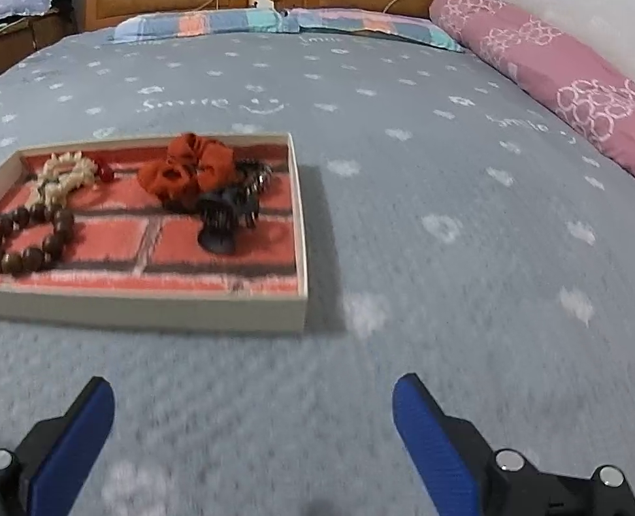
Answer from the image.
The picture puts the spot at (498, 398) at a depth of 222 mm.
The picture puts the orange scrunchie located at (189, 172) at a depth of 337 mm.
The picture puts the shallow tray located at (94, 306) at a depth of 220 mm.
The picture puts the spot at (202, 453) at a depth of 183 mm.
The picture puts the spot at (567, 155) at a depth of 560 mm.
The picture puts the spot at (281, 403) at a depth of 212 mm.
